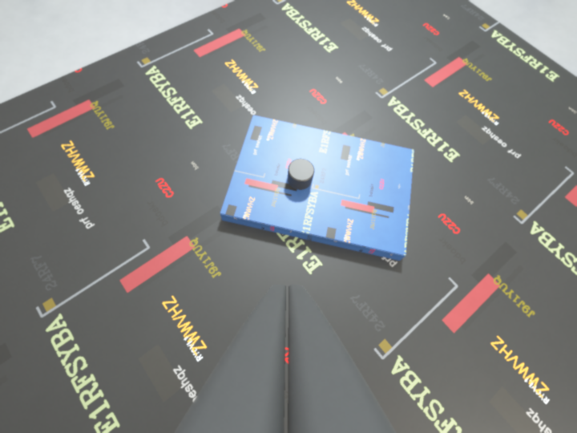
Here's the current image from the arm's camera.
Query: distance camera the cylinder near (300,174)
I need it in meters. No need to be exact.
Result: 0.39 meters
Query: Looking at this photo, what's the depth of the book near (338,192) (meters)? No need to be exact.
Result: 0.41 meters
Query: Where along the depth axis is the point at (394,333), counting from the camera (meters)? No need to be exact.
Result: 0.37 meters
Query: If you measured straight from the book near (338,192) to the cylinder near (300,174) with a ruler, what would you get (meters)? No need to be exact.
Result: 0.06 meters
Query: How much greater is the camera distance to the point at (279,200) than to the point at (151,402) (meters)? No need to be exact.
Result: 0.08 meters
Query: In this image, is the point at (251,187) over 0.6 meters away from the camera? Answer yes or no.
Result: No
